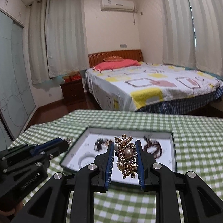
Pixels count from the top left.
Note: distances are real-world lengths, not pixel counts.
Query: Length of the straight line joining point 38,138 and point 212,111?
Result: It comes to 7 feet.
Query: Please tell me the depth of the tray near 172,150 as seen from the camera.
Result: Close to 1 foot.
Query: What is the depth value of point 111,66?
Result: Roughly 7 feet from the viewpoint.
Query: Is point 136,57 located more distant from the camera compared to point 99,172?
Result: Yes
